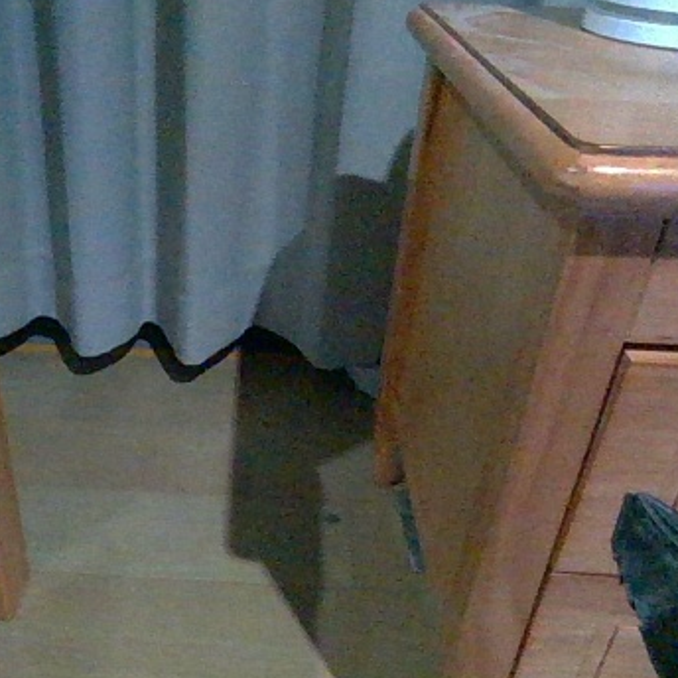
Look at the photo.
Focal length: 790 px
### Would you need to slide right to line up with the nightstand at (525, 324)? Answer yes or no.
Yes.

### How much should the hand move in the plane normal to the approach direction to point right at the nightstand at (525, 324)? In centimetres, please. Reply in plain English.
Move 14.0 cm to the right and 11.4 cm down.

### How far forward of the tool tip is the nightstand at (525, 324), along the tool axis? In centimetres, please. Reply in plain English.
Estimated 27.0 cm.

